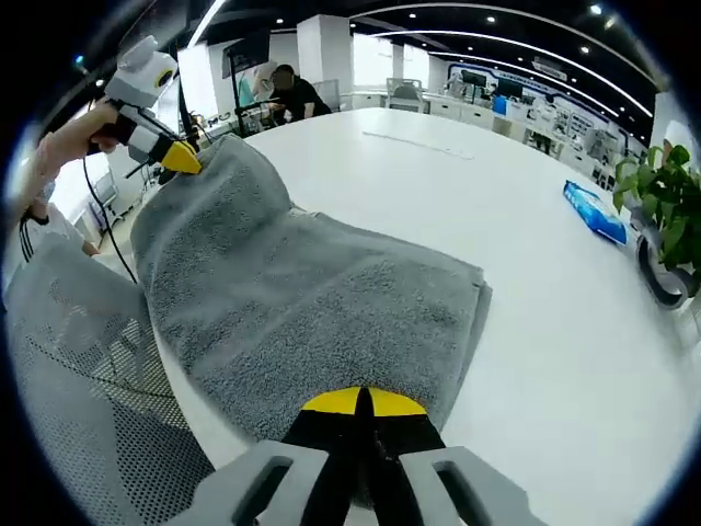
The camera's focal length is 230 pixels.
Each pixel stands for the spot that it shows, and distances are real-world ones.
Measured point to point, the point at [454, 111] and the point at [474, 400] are 2728 millimeters apart.
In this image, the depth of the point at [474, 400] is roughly 115 millimeters.
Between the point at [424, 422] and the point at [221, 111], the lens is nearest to the point at [424, 422].
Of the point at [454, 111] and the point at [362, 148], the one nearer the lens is the point at [362, 148].
